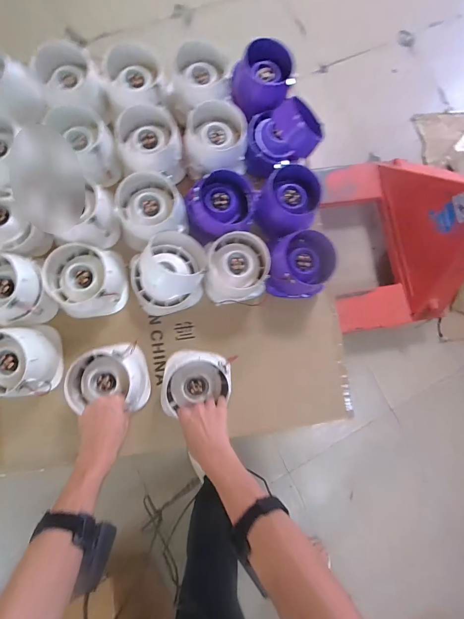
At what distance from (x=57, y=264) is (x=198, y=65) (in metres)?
0.51

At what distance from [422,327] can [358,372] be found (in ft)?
1.29

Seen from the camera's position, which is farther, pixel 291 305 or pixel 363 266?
pixel 363 266

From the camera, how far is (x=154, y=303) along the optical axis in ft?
2.07

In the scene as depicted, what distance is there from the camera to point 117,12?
1.37 meters

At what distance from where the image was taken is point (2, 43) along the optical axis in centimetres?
133.4

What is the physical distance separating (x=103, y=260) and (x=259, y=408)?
50.0 centimetres

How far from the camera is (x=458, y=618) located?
1.19m

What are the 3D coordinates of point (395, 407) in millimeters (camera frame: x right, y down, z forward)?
(666, 401, 1274)

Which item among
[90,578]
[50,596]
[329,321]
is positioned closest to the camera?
[50,596]

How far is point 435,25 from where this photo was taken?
1.73 metres

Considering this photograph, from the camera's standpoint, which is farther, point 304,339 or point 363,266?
point 363,266

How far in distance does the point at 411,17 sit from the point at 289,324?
2161 millimetres

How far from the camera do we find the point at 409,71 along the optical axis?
4.675 feet

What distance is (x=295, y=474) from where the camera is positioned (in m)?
1.21

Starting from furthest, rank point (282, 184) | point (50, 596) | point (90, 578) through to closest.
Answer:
point (282, 184) → point (90, 578) → point (50, 596)

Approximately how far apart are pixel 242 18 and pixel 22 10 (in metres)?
0.92

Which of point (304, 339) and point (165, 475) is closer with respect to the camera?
point (304, 339)

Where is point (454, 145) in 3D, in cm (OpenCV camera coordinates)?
(100.7, -74.2, 141.6)

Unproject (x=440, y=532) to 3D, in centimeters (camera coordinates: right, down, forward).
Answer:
(83.4, 89.2, 125.1)

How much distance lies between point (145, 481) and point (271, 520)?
884 millimetres

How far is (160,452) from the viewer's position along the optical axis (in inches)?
43.89

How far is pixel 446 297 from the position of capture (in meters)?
1.14
